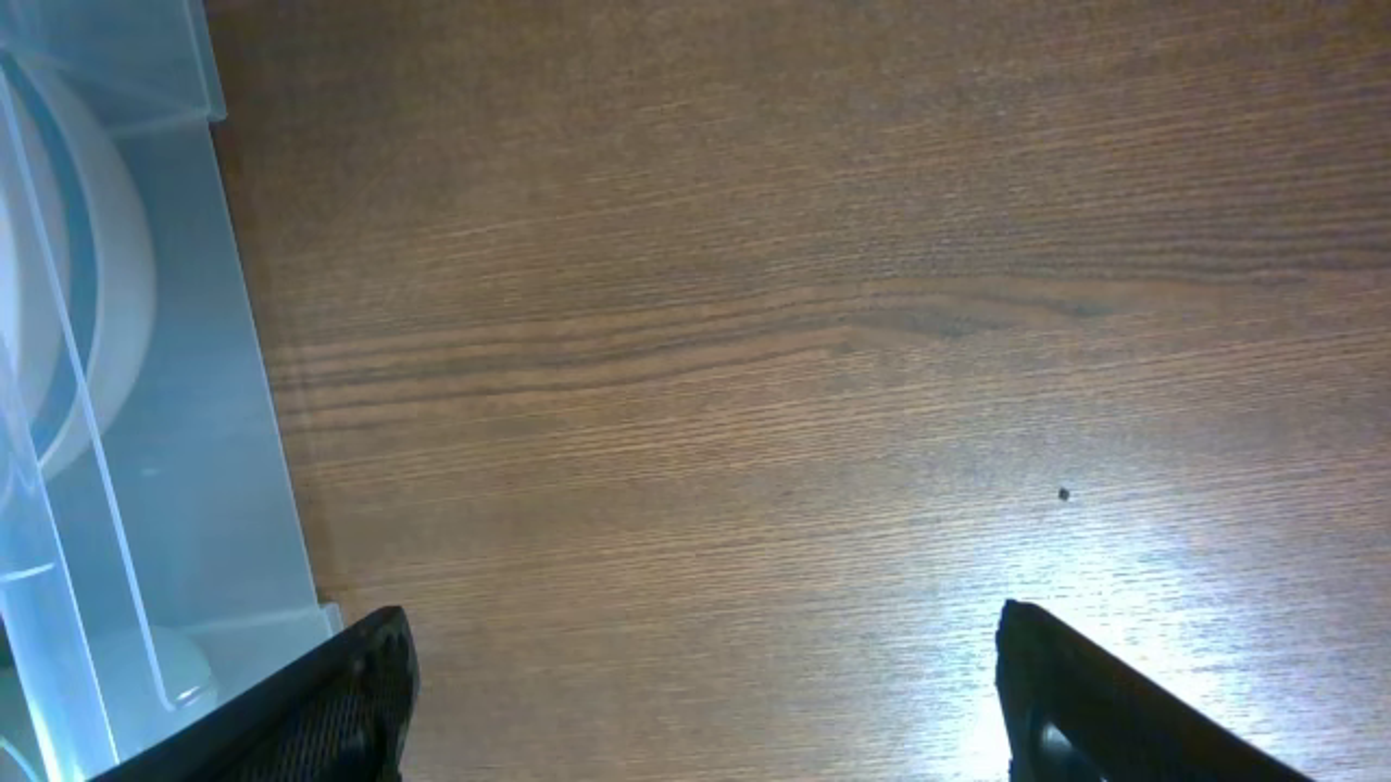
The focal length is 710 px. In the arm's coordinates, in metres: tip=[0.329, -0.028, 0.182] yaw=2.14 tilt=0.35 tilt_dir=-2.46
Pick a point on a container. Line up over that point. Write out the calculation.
Container: pixel (161, 609)
Where the gripper would land: (710, 436)
Gap right in the image ≈ -0.238 m
Gap up in the image ≈ -0.079 m
Image right, in the arm's axes = (cos(yaw), sin(yaw)) = (cos(2.14), sin(2.14)) = (-0.539, 0.842)
Image up, in the arm's axes = (-sin(yaw), cos(yaw)) = (-0.842, -0.539)
Move = gap right × image right + gap up × image up = -0.238 × (-0.539, 0.842) + (-0.079) × (-0.842, -0.539) = (0.195, -0.158) m
Goal = tip + move = (0.329, -0.028) + (0.195, -0.158) = (0.524, -0.186) m
Distance to move = √(0.195² + (-0.158)²) = 0.251 m
Lined up already (within 0.02 m)? 0.251 ≥ 0.02, so no
